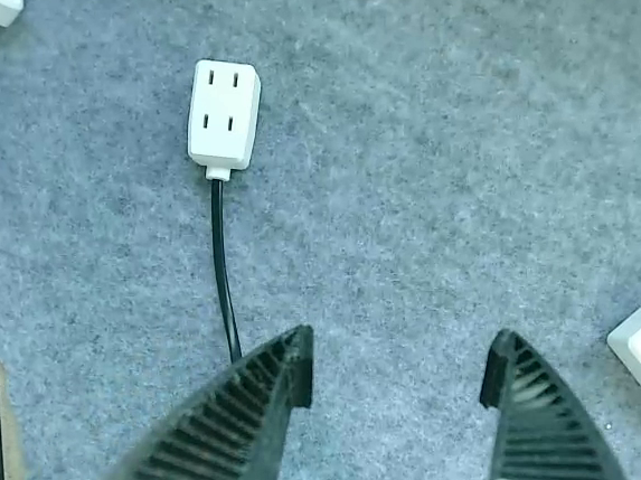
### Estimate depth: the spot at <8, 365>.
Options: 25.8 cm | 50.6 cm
25.8 cm

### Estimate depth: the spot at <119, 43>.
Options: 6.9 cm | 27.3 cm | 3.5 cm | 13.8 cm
27.3 cm

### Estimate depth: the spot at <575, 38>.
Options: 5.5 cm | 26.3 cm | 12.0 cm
26.3 cm

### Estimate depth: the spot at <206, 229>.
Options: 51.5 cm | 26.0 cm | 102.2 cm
26.0 cm

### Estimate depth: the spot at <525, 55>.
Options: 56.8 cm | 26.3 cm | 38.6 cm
26.3 cm

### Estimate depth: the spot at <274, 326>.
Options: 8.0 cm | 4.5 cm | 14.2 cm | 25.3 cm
25.3 cm

